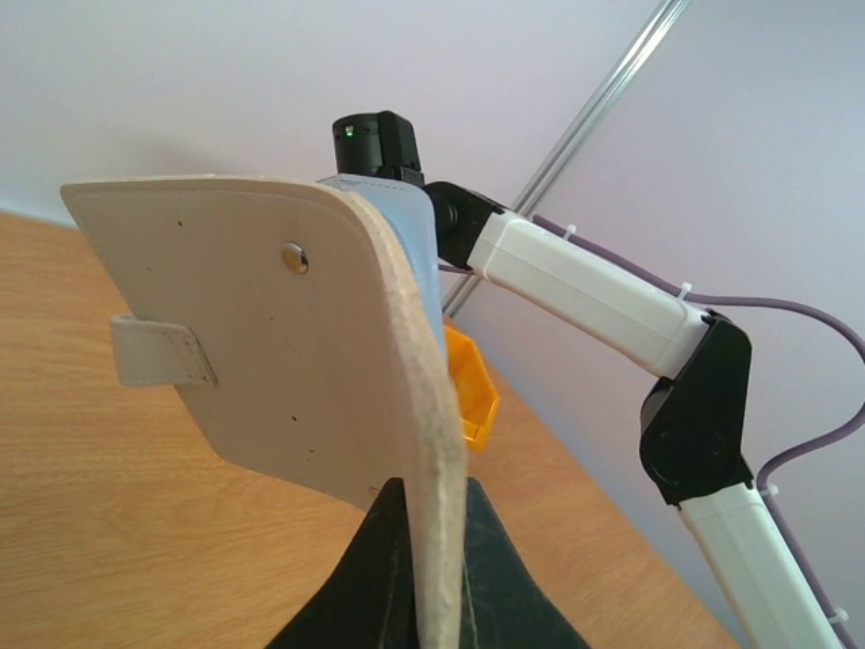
[request] The metal stud at <295, 260> closer than 30 millimeters to the fingertips? (Y/N)
[reply] N
